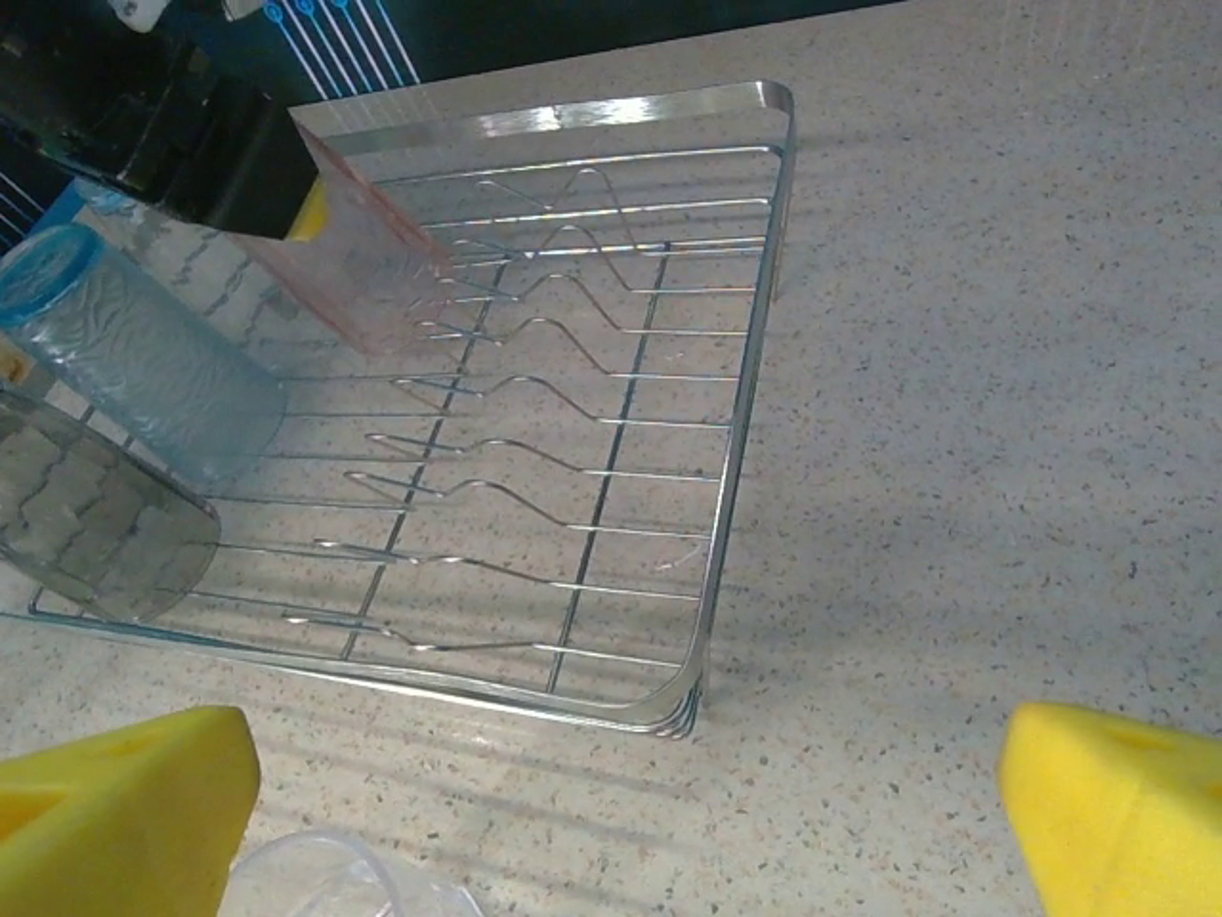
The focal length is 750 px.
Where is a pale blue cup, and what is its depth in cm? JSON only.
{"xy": [144, 363], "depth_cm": 38.6}
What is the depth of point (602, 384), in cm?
43.5
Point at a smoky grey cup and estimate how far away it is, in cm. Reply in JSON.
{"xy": [96, 526], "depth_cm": 36.1}
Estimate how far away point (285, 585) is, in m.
0.424
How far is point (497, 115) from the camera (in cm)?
40.4
